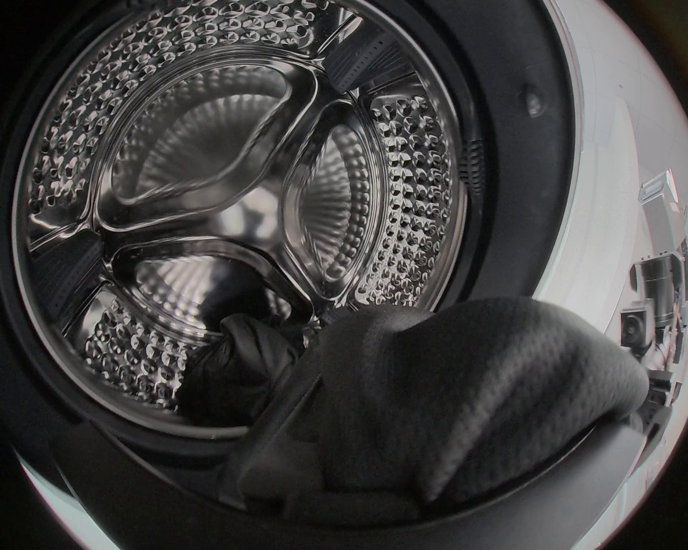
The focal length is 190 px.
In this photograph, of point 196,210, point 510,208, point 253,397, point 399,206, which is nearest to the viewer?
point 510,208

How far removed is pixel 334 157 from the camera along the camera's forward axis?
28.8 cm

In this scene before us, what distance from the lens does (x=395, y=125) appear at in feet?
0.787

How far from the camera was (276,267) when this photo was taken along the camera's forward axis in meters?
0.294

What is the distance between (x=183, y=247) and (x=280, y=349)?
202mm

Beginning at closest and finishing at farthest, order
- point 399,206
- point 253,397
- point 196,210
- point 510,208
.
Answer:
point 510,208 < point 253,397 < point 196,210 < point 399,206

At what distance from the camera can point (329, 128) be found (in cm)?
25.7

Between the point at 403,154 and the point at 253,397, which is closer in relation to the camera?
the point at 253,397

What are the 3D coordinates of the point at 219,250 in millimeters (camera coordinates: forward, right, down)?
(243, -182, -35)

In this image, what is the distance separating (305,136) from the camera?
23.7 centimetres

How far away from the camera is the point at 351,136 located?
0.961 ft

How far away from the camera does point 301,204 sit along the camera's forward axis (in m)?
0.275

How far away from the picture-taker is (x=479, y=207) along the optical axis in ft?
0.387

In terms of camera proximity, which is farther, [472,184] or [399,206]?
[399,206]

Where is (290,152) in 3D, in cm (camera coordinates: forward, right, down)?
(23.3, -7.6, -17.5)

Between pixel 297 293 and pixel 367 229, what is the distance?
0.197 meters

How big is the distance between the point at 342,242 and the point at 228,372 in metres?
0.301

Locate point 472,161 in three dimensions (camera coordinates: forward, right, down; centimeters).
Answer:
(9.8, 8.7, -7.6)

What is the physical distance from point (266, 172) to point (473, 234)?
25.5 centimetres

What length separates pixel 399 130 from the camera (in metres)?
0.243

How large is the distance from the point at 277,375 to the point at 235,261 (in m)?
0.176

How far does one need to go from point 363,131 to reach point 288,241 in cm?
24.9

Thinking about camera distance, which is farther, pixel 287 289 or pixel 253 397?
pixel 287 289
